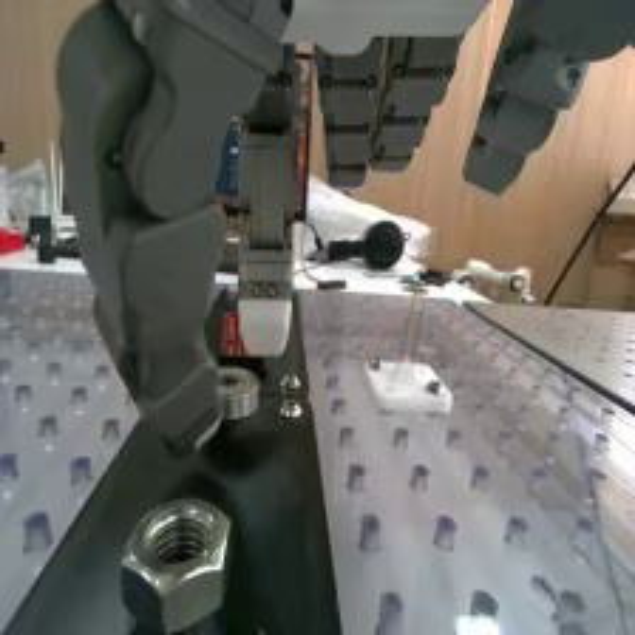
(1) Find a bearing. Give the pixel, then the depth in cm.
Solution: (239,392), 13.6 centimetres
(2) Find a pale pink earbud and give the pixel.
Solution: I'd need a view that shows the pale pink earbud, and this one doesn't.
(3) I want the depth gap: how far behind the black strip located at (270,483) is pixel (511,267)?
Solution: 254.5 centimetres.
